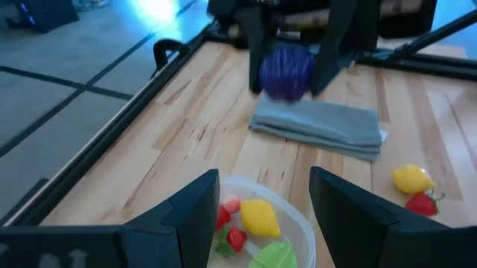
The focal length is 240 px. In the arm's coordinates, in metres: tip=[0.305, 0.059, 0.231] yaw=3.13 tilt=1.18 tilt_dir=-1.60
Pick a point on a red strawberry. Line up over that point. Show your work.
Red strawberry: at (235, 235)
Where the gripper would land: below the picture
Gap right in the picture ≈ -0.011 m
Gap up in the picture ≈ 0.066 m
Picture right, in the arm's axes = (cos(yaw), sin(yaw)) = (cos(3.13), sin(3.13)) = (-1.000, 0.012)
Picture up, in the arm's axes = (-sin(yaw), cos(yaw)) = (-0.012, -1.000)
Move = gap right × picture right + gap up × picture up = -0.011 × (-1.000, 0.012) + 0.066 × (-0.012, -1.000) = (0.010, -0.066) m
Goal = tip + move = (0.305, 0.059) + (0.010, -0.066) = (0.315, -0.007) m
Length of the move = √(0.010² + (-0.066)²) = 0.067 m
Lined up to begin with (within 0.02 m)? 0.067 ≥ 0.02, so no
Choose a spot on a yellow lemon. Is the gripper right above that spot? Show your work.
Yellow lemon: at (411, 179)
Where the gripper would land: below the picture
Gap right in the picture ≈ 0.247 m
Gap up in the picture ≈ 0.149 m
Picture right, in the arm's axes = (cos(yaw), sin(yaw)) = (cos(3.13), sin(3.13)) = (-1.000, 0.012)
Picture up, in the arm's axes = (-sin(yaw), cos(yaw)) = (-0.012, -1.000)
Move = gap right × picture right + gap up × picture up = 0.247 × (-1.000, 0.012) + 0.149 × (-0.012, -1.000) = (-0.249, -0.146) m
Goal = tip + move = (0.305, 0.059) + (-0.249, -0.146) = (0.056, -0.087) m
Length of the move = √((-0.249)² + (-0.146)²) = 0.289 m
Lined up (within 0.02 m)? 0.289 ≥ 0.02, so no
